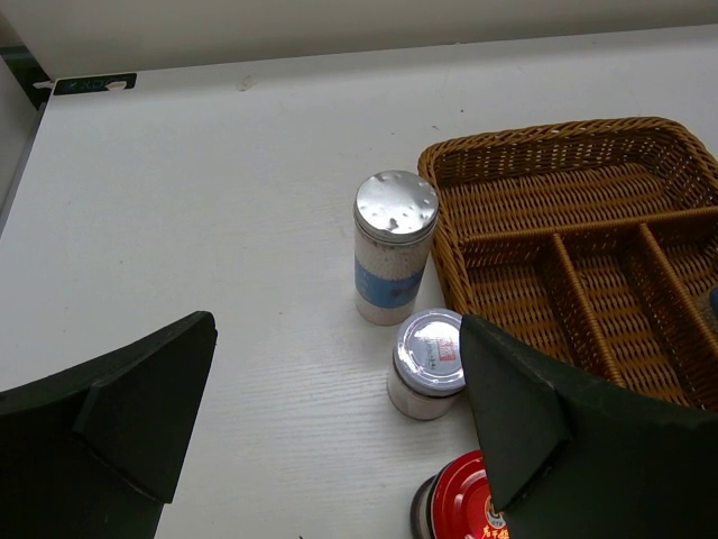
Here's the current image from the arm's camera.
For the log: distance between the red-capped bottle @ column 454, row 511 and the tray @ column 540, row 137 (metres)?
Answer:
0.385 metres
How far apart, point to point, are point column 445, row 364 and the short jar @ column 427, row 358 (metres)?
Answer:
0.013 metres
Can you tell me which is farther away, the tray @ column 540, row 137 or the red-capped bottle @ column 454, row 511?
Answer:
the tray
